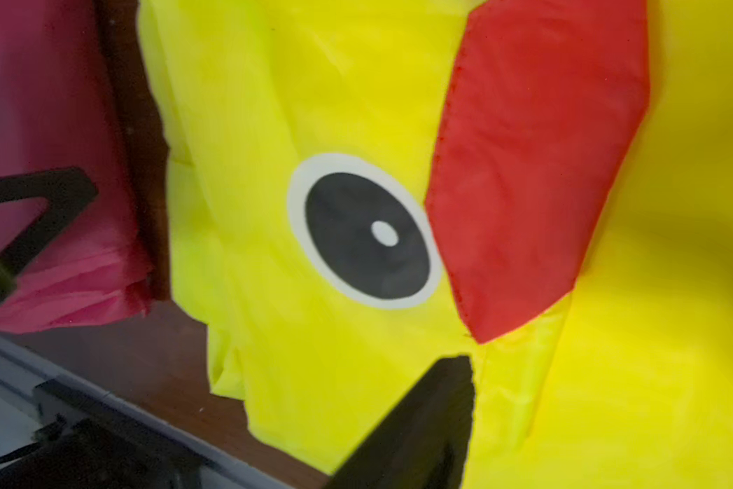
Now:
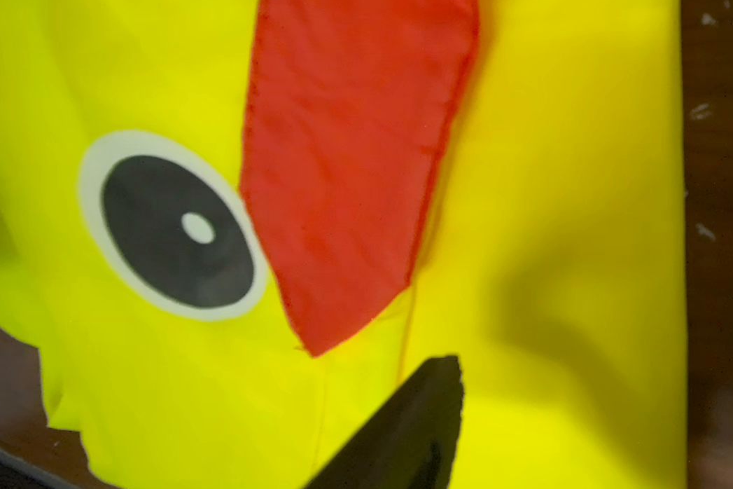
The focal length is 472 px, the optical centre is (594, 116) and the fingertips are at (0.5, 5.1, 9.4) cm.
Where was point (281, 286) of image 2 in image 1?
[453, 284]
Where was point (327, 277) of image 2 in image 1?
[498, 279]
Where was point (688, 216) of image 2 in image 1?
out of view
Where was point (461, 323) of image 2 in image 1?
[608, 323]
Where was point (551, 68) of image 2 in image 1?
[702, 119]
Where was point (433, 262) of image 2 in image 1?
[590, 271]
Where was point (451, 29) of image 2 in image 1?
[627, 89]
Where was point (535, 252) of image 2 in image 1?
[682, 266]
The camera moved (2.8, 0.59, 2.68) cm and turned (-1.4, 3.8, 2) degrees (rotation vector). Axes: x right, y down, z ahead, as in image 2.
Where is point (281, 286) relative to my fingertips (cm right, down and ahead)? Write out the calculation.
Same point in image 1: (453, 284)
Lens distortion: small
Corrected for the turn = (453, 284) rotated by (1.4, -3.8, -2) degrees = (425, 280)
Disparity in x = 425 - 281 = 144 px
Pixels from centre = 425 - 594 = -169 px
Depth = (focal length * move right - pixels from centre * move ahead) / disparity = (472 * 2.8 - (-169) * 2.68) / 144 = (1321.6 - (-452.92)) / 144 = 1774.52 / 144 = 12.3 cm
Right of the camera ≈ -8.2 cm
Down from the camera ≈ 4.2 cm
From the fingertips = (right, down, depth) - fingertips = (-8.2, 4.2, 12.3) - (0.5, 5.1, 9.4) = (-8.7, -0.9, 2.9) cm
Between the fingers? no
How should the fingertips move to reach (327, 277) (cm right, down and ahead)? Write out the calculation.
Same point in image 1: (498, 279)
Lens distortion: small
Corrected for the turn = (498, 279) rotated by (1.4, -3.8, -2) degrees = (471, 272)
Disparity in x = 471 - 327 = 144 px
Pixels from centre = 471 - 594 = -123 px
Depth = (focal length * move right - pixels from centre * move ahead) / disparity = (472 * 2.8 - (-123) * 2.68) / 144 = (1321.6 - (-329.64)) / 144 = 1651.24 / 144 = 11.5 cm
Right of the camera ≈ -6.6 cm
Down from the camera ≈ 3.7 cm
From the fingertips = (right, down, depth) - fingertips = (-6.6, 3.7, 11.5) - (0.5, 5.1, 9.4) = (-7.1, -1.4, 2.1) cm
Between the fingers? no
